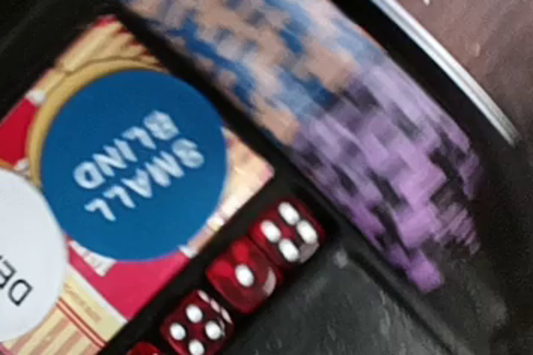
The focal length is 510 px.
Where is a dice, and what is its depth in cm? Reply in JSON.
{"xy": [197, 330], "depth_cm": 14.1}
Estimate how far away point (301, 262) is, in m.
0.144
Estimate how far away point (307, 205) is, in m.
0.142
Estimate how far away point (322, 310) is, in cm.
14.6
